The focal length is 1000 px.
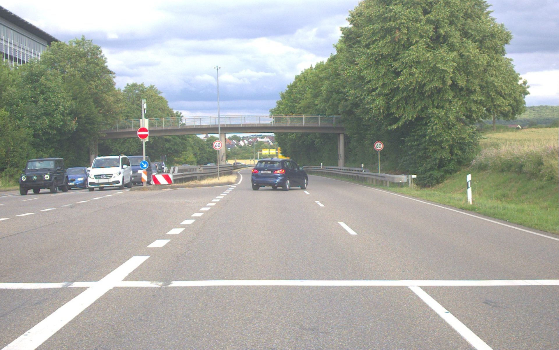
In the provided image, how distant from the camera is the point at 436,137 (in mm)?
53435

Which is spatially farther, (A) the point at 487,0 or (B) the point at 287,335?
(A) the point at 487,0

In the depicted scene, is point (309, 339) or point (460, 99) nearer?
point (309, 339)

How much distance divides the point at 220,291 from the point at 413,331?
3.19m

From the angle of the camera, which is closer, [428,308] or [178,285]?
[428,308]

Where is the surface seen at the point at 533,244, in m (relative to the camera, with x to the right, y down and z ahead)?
(4.51, 1.28, 17.59)

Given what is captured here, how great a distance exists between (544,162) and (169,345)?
3328 centimetres

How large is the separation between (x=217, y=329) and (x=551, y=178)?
30842 millimetres

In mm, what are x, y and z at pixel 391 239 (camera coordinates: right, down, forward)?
(2138, 1261, 18737)

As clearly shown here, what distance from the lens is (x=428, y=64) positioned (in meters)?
53.1

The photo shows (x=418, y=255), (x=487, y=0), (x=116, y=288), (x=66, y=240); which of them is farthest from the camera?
(x=487, y=0)

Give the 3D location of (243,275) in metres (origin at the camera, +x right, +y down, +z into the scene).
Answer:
(-0.44, 1.33, 12.81)

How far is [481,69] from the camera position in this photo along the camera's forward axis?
5333 centimetres

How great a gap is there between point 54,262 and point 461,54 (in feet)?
134

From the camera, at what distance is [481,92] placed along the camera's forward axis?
177 ft

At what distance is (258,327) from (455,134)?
45.2m

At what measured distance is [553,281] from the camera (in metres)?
12.4

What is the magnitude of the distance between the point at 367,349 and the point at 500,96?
47.5 m

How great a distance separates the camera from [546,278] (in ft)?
41.3

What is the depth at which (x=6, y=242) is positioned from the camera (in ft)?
60.1

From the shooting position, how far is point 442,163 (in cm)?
5439

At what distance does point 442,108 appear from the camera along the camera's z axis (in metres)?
52.8

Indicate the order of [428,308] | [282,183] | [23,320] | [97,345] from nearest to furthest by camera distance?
[97,345] < [23,320] < [428,308] < [282,183]
